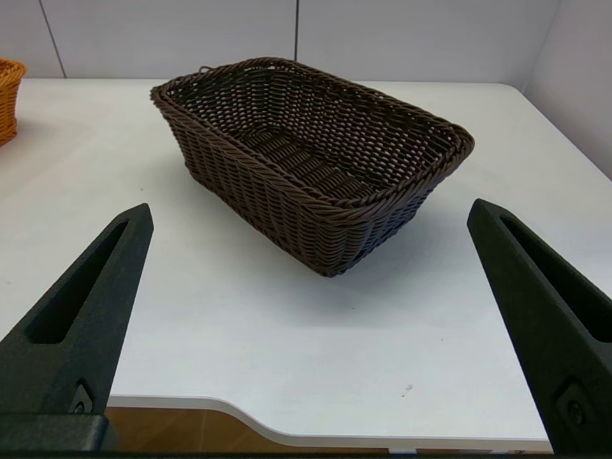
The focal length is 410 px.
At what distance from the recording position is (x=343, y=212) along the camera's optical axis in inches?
10.70

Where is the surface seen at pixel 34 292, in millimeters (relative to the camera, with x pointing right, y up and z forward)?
(-217, -51, 310)

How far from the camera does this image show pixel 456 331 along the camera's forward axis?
1.001 ft

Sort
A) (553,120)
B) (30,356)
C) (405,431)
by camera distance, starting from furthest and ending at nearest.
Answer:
(553,120), (405,431), (30,356)

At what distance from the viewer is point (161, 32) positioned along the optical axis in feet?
2.06

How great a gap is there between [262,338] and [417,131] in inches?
9.28

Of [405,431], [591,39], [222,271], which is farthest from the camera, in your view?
[591,39]

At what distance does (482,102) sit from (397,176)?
336 mm

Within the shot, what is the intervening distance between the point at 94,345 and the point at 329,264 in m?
0.25

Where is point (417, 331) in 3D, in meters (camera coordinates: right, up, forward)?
(0.080, -0.074, 0.304)

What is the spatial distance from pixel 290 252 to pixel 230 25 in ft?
1.46

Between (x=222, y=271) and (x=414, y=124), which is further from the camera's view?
(x=414, y=124)

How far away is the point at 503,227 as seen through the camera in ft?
0.36

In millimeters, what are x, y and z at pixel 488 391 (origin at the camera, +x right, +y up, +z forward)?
(115, -102, 269)

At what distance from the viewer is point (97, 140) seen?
51.7 cm

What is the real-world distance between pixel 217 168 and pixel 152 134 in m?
0.21

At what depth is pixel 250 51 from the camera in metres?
0.66

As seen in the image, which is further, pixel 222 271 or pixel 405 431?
pixel 222 271

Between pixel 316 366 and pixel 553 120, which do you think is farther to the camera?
pixel 553 120

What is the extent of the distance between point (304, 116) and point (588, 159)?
38.2 centimetres

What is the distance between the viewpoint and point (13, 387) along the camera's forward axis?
0.203ft

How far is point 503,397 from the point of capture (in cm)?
26.6

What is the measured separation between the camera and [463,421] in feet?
0.82
